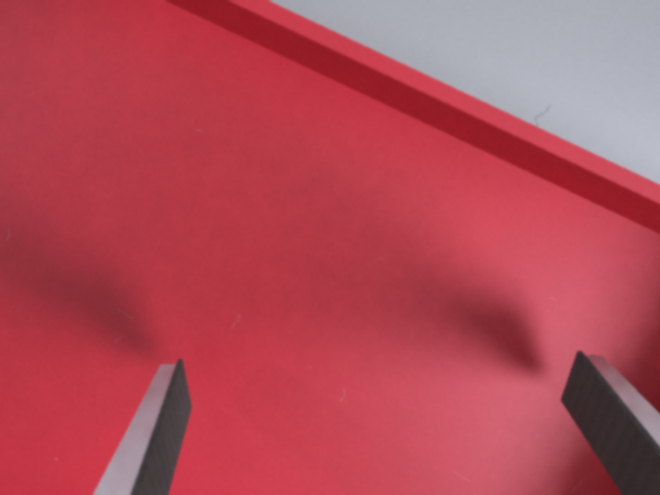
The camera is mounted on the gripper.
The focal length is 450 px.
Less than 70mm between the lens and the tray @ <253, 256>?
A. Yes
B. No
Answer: B. No
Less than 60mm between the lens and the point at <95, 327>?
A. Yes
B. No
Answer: B. No
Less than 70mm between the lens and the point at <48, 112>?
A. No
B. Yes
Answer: A. No
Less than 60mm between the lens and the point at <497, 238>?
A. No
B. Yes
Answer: A. No
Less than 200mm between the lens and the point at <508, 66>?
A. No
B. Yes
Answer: B. Yes
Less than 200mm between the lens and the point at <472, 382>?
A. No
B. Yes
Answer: B. Yes
